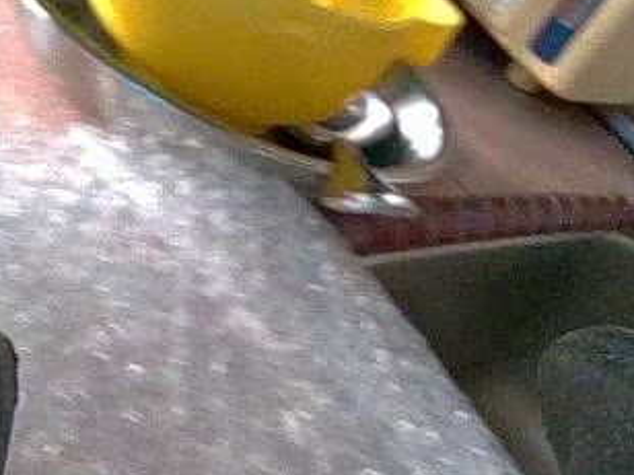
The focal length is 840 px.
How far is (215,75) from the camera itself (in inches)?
9.60

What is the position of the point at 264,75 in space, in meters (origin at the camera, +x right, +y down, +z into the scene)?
(-0.016, -0.047, 0.246)

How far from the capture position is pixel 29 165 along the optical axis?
199mm

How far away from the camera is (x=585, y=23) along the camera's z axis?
43.0 cm

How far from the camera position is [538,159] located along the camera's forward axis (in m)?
0.436

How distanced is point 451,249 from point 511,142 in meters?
0.104

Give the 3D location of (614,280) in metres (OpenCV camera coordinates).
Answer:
(0.163, 0.025, 0.470)

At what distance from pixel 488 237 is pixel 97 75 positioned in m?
0.205

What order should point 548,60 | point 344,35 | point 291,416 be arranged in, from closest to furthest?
point 291,416
point 344,35
point 548,60

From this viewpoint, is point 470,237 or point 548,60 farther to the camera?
point 548,60

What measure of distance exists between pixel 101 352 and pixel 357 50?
0.433ft

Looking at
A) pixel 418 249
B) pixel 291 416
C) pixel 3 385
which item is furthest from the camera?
pixel 418 249

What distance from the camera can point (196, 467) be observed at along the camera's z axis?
0.497 ft

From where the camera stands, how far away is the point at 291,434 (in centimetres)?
17.0

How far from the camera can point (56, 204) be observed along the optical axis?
192 mm

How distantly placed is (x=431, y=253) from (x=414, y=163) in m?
0.073

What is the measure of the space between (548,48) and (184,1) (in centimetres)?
26.6

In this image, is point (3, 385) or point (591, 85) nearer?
point (3, 385)

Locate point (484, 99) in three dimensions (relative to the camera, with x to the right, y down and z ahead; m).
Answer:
(0.088, -0.073, 0.458)

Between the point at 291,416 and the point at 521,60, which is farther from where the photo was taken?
the point at 521,60

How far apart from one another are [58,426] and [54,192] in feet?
0.231

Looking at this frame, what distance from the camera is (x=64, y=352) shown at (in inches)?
6.22

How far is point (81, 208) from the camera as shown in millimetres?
195
